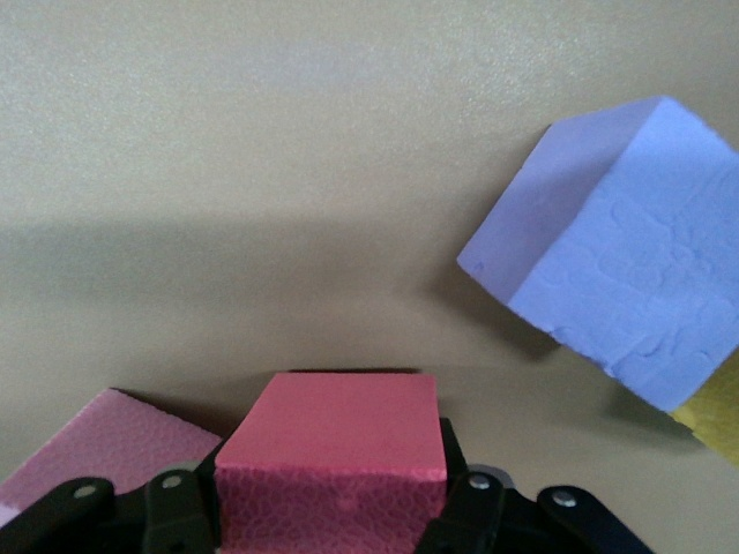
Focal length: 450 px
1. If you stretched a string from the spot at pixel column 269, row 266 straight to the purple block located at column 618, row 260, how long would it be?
11.4cm.
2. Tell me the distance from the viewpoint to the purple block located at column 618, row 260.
10.8cm.
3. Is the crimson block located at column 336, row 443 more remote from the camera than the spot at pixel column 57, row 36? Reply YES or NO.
NO.
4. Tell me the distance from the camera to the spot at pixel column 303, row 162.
15.7cm.
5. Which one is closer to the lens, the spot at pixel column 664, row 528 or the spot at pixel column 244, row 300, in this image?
The spot at pixel column 244, row 300.
